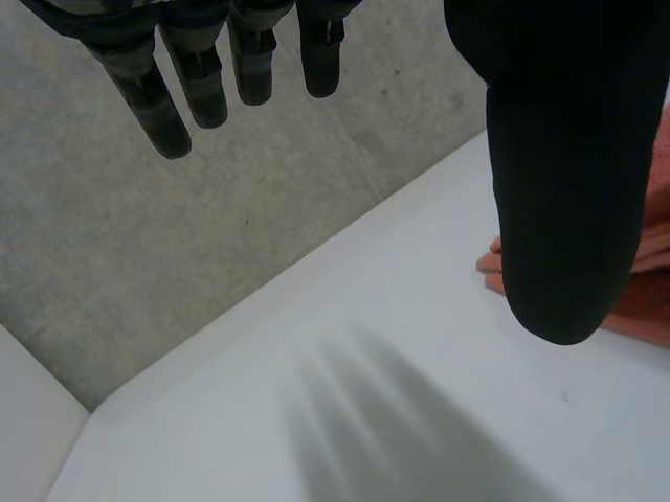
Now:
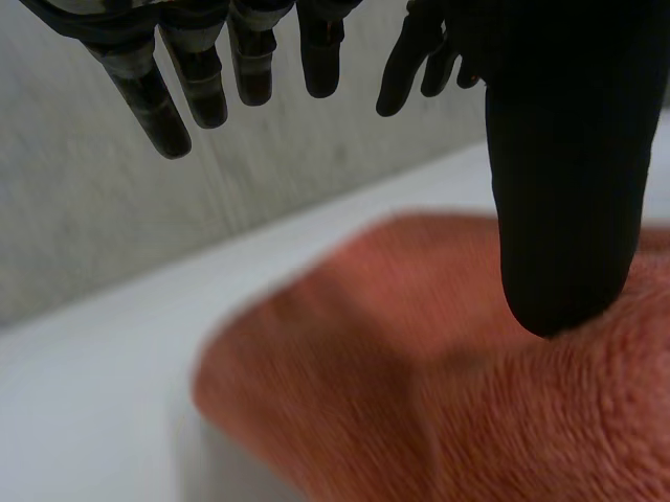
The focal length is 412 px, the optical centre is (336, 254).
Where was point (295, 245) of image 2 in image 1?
[445, 190]
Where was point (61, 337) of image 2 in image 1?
[275, 303]
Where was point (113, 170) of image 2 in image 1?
[271, 164]
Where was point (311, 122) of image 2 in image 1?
[424, 77]
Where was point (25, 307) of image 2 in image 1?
[231, 291]
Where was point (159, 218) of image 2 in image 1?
[314, 196]
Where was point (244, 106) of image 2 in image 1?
[363, 78]
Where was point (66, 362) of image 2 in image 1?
[296, 316]
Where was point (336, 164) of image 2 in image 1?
[454, 111]
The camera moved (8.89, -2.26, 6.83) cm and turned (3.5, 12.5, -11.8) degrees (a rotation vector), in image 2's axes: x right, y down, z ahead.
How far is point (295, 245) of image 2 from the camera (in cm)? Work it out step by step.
Match in image 1: (445, 190)
Lens distortion: small
Corrected for the turn = (445, 190) rotated by (-3.5, -12.5, 11.8) degrees = (361, 231)
Disparity in x = 361 − 295 = 66 px
Pixels from centre = 361 − 336 = 25 px
Depth = (focal length × move right − pixels from centre × move ahead) / disparity = (412 × 8.89 − 25 × 6.83) / 66 = (3662.68 − 170.75) / 66 = 3491.93 / 66 = 52.9 cm
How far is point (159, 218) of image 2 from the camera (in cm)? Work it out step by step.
Match in image 1: (314, 196)
Lens distortion: small
Corrected for the turn = (314, 196) rotated by (-3.5, -12.5, 11.8) degrees = (233, 207)
Disparity in x = 233 − 159 = 74 px
Pixels from centre = 233 − 336 = -103 px
Depth = (focal length × move right − pixels from centre × move ahead) / disparity = (412 × 8.89 − (-103) × 6.83) / 74 = (3662.68 − (-703.49)) / 74 = 4366.17 / 74 = 59.0 cm
